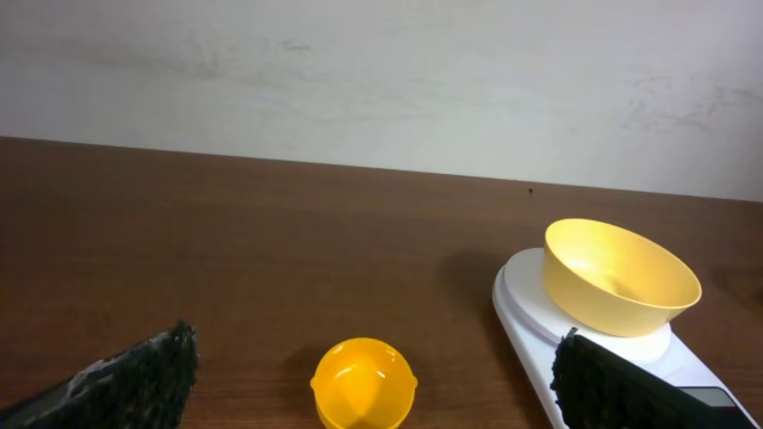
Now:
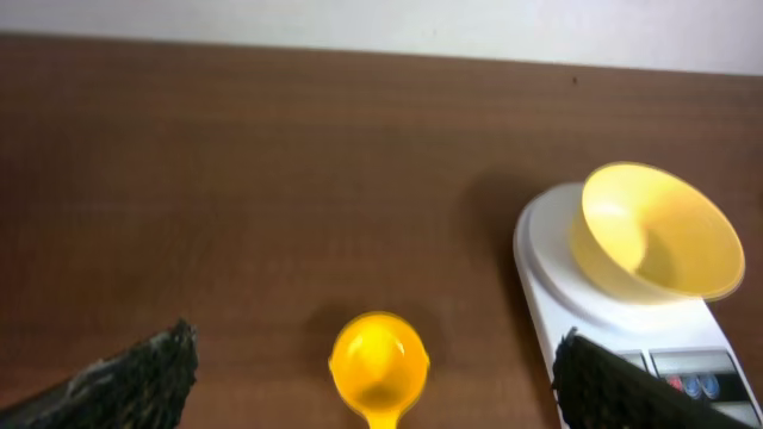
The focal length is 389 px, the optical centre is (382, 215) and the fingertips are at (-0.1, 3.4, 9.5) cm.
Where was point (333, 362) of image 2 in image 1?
[317, 379]
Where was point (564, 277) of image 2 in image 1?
[545, 315]
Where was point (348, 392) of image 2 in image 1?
[332, 415]
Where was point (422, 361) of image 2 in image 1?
[410, 381]
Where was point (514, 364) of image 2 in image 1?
[506, 405]
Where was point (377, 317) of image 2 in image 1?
[363, 340]
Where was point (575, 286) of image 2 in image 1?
[557, 323]
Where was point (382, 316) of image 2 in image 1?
[367, 339]
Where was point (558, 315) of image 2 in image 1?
[545, 350]
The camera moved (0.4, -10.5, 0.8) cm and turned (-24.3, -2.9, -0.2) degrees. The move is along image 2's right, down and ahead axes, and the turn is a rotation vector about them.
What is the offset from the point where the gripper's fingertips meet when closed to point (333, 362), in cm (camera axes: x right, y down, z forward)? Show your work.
Same point in image 1: (317, 379)
Lens distortion: small
Without the rotation = (317, 379) rotated by (24.3, 2.9, 0.2) degrees = (341, 205)
Disparity in y = 205 - 362 = -157 px
Pixels from centre = 205 - 215 = -10 px
Depth = (focal length × move down - pixels from centre × move ahead) / disparity = (389 × (-10.5) - (-10) × 0.8) / (-157) = (-4084.5 - (-8)) / (-157) = -4076.5 / (-157) = 26.0 cm
Right of the camera = (x - centre x) × depth / focal length = (333 - 382) × 26.0 / 389 = -3.3 cm
Down from the camera = (y - centre y) × depth / focal length = (362 - 215) × 26.0 / 389 = 9.8 cm
Offset = (right, down, depth) - fingertips = (-3.3, 9.8, 26.0) - (-0.1, 3.4, 9.5) = (-3.2, 6.4, 16.5) cm
Is that point where the fingertips would close? no
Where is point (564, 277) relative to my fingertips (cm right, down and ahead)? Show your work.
Same point in image 1: (545, 315)
Lens distortion: small
Without the rotation = (545, 315) rotated by (24.3, 2.9, 0.2) degrees = (566, 148)
Disparity in y = 148 - 277 = -129 px
Pixels from centre = 148 - 215 = -67 px
Depth = (focal length × move down - pixels from centre × move ahead) / disparity = (389 × (-10.5) - (-67) × 0.8) / (-129) = (-4084.5 - (-53.6)) / (-129) = -4030.9 / (-129) = 31.2 cm
Right of the camera = (x - centre x) × depth / focal length = (564 - 382) × 31.2 / 389 = 14.6 cm
Down from the camera = (y - centre y) × depth / focal length = (277 - 215) × 31.2 / 389 = 5.0 cm
Offset = (right, down, depth) - fingertips = (14.6, 5.0, 31.2) - (-0.1, 3.4, 9.5) = (14.7, 1.6, 21.7) cm
Is that point where the fingertips would close? no
